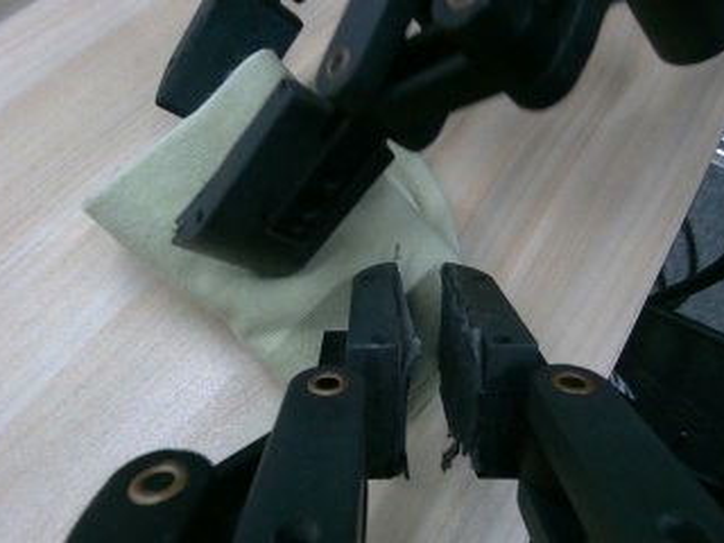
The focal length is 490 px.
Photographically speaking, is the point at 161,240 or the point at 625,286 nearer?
the point at 161,240

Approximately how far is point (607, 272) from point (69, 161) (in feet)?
0.520

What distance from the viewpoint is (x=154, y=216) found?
3.78 inches

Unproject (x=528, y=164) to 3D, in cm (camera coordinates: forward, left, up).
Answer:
(15.0, -5.2, 3.3)

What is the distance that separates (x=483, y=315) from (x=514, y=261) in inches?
2.47

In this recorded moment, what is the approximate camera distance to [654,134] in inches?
6.18

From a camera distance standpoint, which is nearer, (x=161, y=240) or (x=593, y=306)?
(x=161, y=240)

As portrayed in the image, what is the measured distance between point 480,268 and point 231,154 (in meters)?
0.077

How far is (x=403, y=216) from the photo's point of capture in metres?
0.110

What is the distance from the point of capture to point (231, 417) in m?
0.116

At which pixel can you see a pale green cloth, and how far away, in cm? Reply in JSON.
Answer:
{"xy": [154, 222], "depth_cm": 9.6}

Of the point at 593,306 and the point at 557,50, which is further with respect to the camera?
the point at 593,306

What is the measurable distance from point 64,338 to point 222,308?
1.95 inches

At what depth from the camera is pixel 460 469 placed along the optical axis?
0.112m

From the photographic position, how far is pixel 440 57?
0.081m

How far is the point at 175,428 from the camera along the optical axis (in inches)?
4.51

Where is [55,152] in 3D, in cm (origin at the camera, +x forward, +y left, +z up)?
(14.8, 9.1, 3.5)

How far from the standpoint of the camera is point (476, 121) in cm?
15.8
